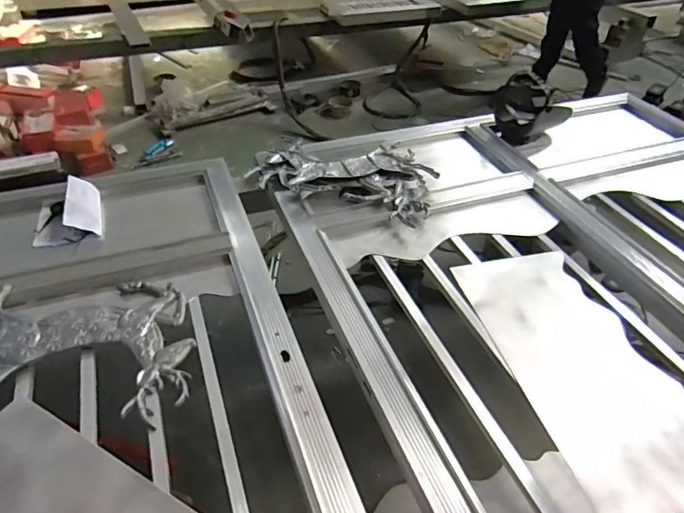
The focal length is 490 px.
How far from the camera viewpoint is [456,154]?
1.772 m

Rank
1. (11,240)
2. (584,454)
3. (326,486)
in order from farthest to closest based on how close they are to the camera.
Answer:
(11,240) > (584,454) > (326,486)

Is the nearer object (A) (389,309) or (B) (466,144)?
(B) (466,144)

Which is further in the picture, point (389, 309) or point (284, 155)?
point (389, 309)

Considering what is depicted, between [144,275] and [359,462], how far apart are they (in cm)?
93.6

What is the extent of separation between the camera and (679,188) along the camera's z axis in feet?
5.465

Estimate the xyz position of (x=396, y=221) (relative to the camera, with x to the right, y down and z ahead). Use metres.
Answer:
(0.163, -0.104, 1.474)

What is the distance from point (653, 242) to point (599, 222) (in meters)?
0.154

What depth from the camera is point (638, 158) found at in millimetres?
1780

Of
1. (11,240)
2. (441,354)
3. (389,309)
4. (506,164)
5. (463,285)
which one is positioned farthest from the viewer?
(389,309)

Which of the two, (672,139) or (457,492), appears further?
(672,139)

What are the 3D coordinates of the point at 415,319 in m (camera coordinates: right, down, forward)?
(0.184, 0.159, 1.245)

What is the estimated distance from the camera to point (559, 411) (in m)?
1.091

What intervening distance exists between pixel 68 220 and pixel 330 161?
796 mm

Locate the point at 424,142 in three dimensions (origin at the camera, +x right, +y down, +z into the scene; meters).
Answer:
(0.305, -0.422, 1.838)

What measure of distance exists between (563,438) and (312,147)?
1177mm

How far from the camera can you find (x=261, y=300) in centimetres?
123.8

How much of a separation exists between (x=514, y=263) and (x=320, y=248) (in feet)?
1.790

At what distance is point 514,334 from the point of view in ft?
4.114

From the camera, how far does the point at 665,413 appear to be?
107.3 cm

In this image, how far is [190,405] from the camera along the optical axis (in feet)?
5.654

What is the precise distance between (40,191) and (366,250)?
109.3cm

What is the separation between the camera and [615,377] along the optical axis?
1162mm
